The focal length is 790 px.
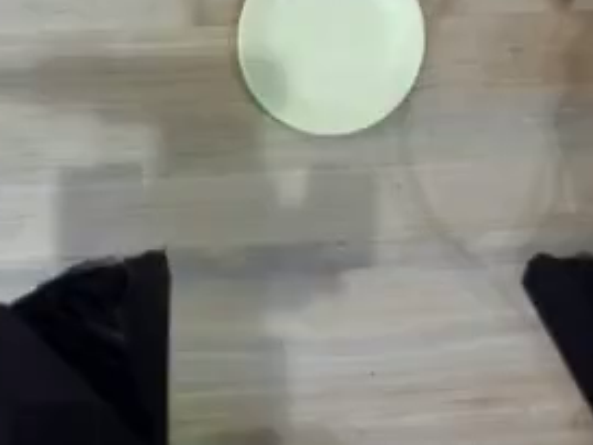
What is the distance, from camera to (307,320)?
0.514 metres

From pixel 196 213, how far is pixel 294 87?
0.098m

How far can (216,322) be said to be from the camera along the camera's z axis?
501mm

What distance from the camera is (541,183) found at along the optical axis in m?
0.538

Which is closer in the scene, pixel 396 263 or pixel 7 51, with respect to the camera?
pixel 7 51

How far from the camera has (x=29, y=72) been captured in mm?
457

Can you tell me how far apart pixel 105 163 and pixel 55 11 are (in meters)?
0.096

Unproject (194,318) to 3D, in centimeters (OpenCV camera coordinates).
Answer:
(-6.5, 6.1, 49.7)

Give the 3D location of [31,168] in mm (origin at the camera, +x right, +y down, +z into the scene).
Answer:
(-161, -33, 464)

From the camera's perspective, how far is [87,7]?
461 millimetres

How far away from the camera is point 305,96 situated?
1.620ft

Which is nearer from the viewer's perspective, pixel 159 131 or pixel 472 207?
pixel 159 131

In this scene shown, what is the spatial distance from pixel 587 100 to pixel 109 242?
0.316 metres

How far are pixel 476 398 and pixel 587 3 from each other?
261mm

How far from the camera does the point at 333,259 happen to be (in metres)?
0.513

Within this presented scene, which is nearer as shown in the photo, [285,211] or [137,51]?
[137,51]

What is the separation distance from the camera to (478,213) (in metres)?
0.531

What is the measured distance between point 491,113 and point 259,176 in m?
0.153

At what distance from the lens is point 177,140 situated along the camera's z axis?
482 mm

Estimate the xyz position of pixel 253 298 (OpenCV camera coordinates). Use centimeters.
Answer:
(-2.8, 4.8, 50.5)

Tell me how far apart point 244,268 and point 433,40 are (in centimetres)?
18.4

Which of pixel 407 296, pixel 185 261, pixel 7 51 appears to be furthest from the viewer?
pixel 407 296

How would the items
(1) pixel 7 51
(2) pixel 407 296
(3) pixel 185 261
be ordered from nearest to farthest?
(1) pixel 7 51, (3) pixel 185 261, (2) pixel 407 296
